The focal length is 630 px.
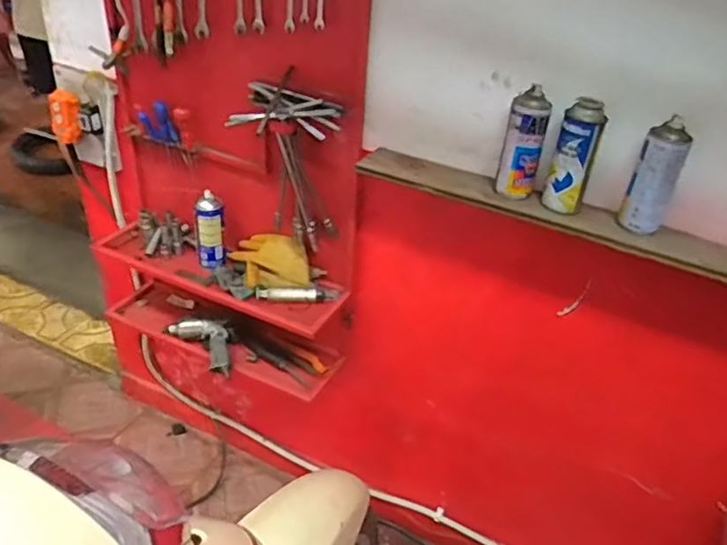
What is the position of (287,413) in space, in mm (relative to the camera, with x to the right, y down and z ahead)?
(-203, 377, 1686)

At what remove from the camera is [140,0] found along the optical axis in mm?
1210

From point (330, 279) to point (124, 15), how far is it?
660 millimetres

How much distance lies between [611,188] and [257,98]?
0.651 meters

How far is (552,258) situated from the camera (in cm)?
108.0

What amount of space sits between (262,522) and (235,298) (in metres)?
0.536

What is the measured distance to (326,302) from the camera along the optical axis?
1.322m

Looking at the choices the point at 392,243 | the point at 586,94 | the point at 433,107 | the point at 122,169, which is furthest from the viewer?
the point at 122,169

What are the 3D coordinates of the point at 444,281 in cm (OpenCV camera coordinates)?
(16.2, 1.8, 124.9)

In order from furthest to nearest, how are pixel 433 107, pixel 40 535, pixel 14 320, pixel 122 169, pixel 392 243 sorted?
pixel 14 320 > pixel 122 169 > pixel 392 243 > pixel 433 107 > pixel 40 535

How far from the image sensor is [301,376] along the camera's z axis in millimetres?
1446

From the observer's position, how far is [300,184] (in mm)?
1221

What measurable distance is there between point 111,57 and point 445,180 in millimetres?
748

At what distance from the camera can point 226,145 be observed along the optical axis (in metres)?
1.311

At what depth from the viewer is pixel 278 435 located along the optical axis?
1.764 metres

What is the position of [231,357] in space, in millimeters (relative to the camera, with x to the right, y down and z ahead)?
(-309, 198, 1479)

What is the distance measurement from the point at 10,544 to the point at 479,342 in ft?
3.413

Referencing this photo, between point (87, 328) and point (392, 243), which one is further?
point (87, 328)

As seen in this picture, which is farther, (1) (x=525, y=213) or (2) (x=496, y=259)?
(2) (x=496, y=259)

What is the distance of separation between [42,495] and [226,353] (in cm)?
103.3

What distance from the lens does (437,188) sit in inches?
41.90

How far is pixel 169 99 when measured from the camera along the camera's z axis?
130.0cm
